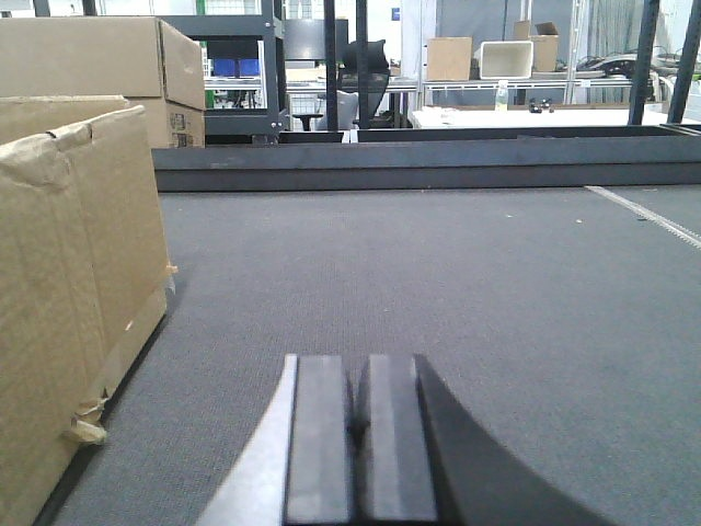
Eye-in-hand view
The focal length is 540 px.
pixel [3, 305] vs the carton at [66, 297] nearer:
pixel [3, 305]
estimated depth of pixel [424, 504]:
7.3cm
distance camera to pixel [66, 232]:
31.2cm
